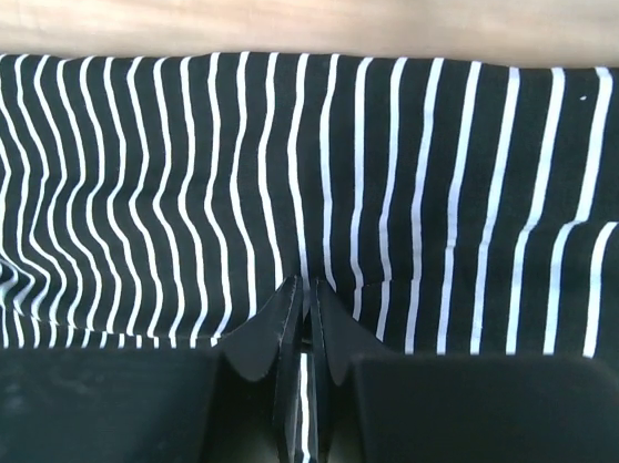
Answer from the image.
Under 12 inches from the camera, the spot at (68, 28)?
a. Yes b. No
a
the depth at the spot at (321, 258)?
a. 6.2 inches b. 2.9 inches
a
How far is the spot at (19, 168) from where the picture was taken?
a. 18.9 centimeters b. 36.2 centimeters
a
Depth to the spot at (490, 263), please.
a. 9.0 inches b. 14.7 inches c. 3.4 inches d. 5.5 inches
d
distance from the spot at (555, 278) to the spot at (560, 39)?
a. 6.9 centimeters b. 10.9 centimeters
a
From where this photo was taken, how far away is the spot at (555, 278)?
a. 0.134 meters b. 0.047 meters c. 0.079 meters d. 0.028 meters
a
